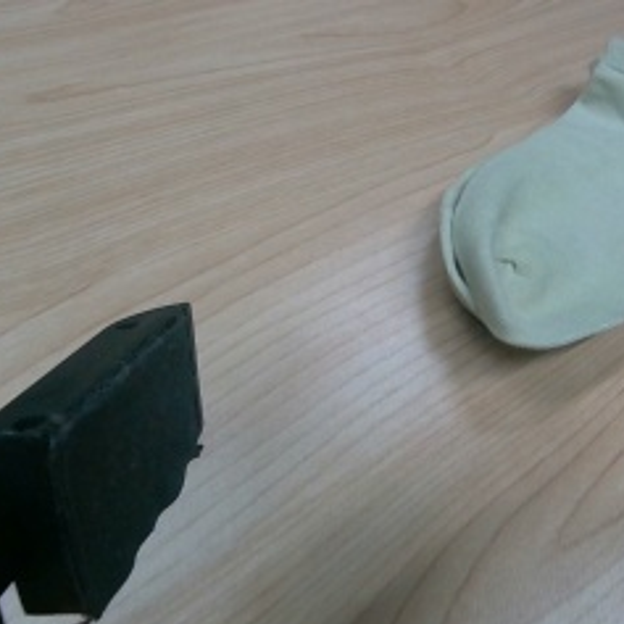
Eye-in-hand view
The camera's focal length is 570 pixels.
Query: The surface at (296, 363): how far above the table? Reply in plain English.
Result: It's 0.0 in up.
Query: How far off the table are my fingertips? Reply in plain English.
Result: The drop is 1.8 in.
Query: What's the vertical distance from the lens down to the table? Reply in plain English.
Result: It's 5.5 in up.
